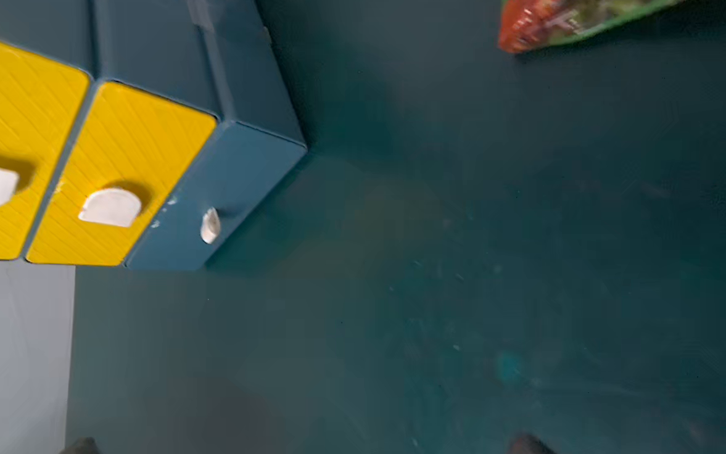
* **depth at the spot at 443,446 (millimetres):** 225
* **the spot at 148,335 depth value (millimetres):** 445
* **the spot at 351,329 observed depth (millimetres):** 268
* **the spot at 163,305 depth (from camera) (millimetres):** 429
* **camera depth of the spot at 578,58 (millimetres):** 211
* **farther target (the spot at 655,208, the spot at 517,213):** spot at 517,213
* **the spot at 163,305 → the spot at 443,446 length (millimetres):** 332
